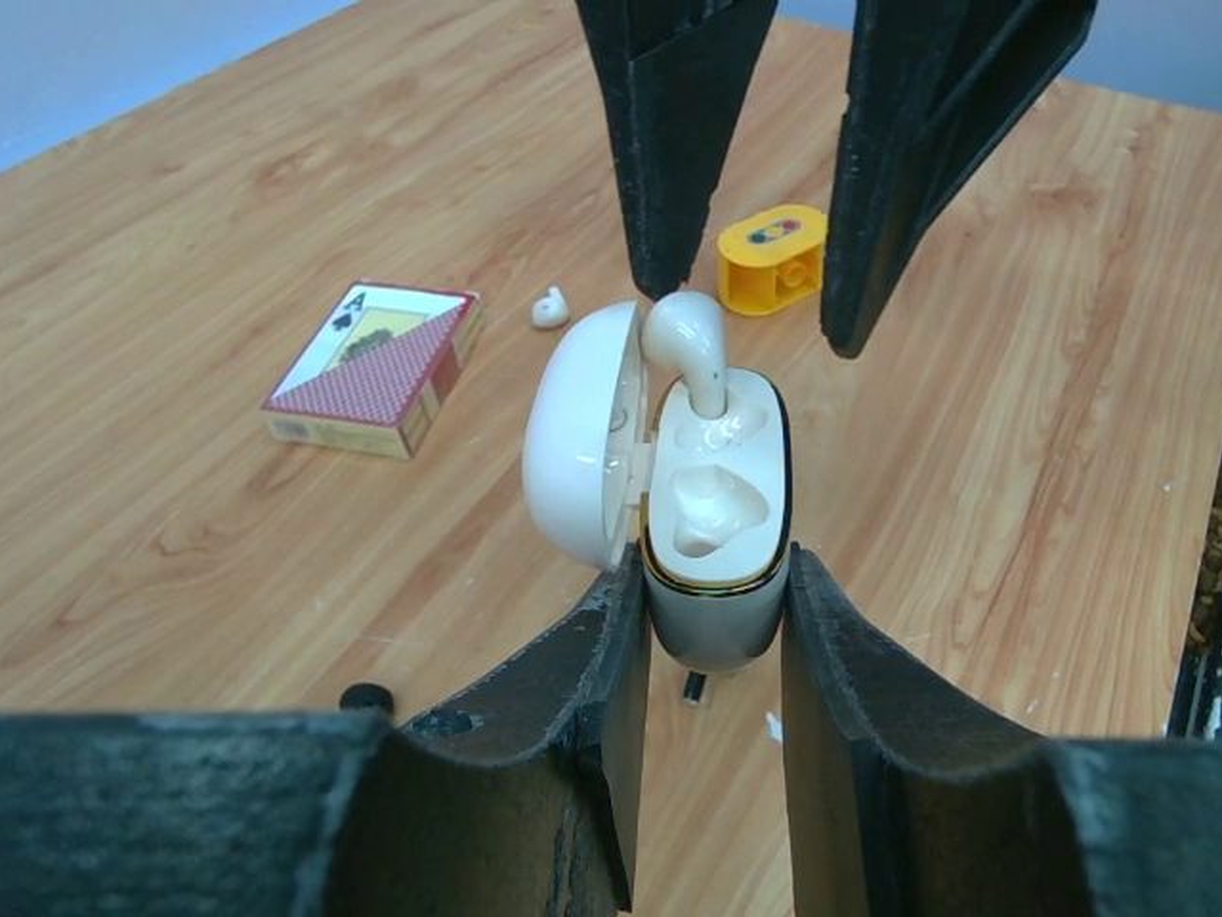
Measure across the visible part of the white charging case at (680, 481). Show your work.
Physical span ≈ 4.8 cm
Edges: (550, 358), (785, 579)
Span in pixels = √((785 − 550)² + (579 − 358)²) = 323 px
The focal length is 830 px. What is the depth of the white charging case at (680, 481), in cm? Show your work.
Distance = focal length × physical span ÷ span in pixels = 830 × 4.8 ÷ 323 = 12.3 cm
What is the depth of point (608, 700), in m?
0.084
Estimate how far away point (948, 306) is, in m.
0.429
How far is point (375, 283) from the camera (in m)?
0.406
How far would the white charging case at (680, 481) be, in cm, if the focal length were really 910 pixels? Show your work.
Distance = focal length × physical span ÷ span in pixels = 910 × 4.8 ÷ 323 = 13.5 cm
